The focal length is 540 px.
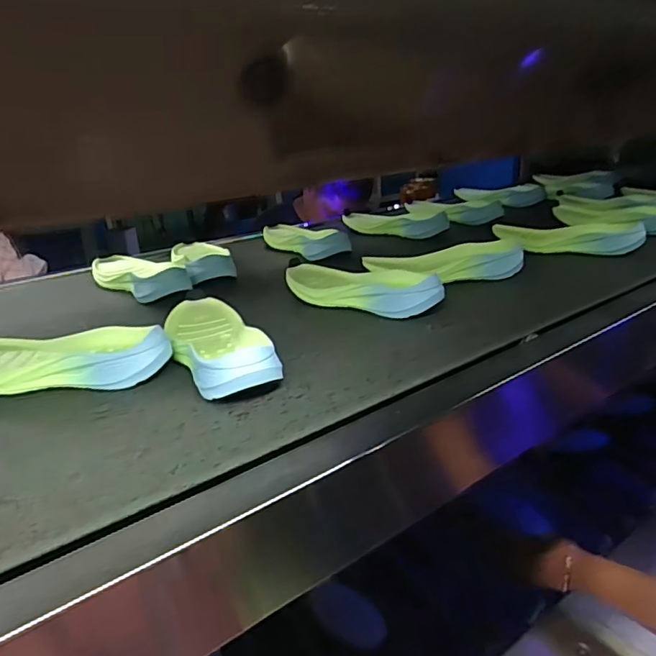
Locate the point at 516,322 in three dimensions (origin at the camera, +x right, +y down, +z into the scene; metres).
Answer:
(0.238, -0.007, 0.681)

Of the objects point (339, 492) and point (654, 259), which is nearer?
point (339, 492)

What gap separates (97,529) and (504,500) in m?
0.626

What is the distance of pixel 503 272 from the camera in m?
0.802

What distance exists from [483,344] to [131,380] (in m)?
0.379

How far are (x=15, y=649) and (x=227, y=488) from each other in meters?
0.447

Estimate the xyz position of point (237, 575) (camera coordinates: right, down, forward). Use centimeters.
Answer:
(-12.3, 33.7, 73.7)

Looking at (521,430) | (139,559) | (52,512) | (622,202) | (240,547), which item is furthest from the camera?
(622,202)

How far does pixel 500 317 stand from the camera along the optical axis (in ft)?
2.284

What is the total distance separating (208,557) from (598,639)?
548mm

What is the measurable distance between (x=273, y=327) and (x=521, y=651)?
530mm

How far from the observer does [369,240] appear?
3.821 feet

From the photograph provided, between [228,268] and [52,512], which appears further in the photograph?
[228,268]

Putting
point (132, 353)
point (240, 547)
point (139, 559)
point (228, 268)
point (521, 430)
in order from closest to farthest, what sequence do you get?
point (139, 559)
point (132, 353)
point (240, 547)
point (228, 268)
point (521, 430)

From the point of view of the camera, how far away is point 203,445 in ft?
1.444

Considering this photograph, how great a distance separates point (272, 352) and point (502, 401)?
593 millimetres

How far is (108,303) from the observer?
0.807 meters

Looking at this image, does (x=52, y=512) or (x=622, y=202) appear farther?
(x=622, y=202)

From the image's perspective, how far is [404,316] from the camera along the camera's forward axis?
68.1 cm

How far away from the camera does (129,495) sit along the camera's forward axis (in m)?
0.377

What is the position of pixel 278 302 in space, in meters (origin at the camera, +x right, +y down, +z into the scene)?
(-0.071, -0.036, 0.767)

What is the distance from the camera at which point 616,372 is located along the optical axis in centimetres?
107.8

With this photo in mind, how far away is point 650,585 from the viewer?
0.664 metres
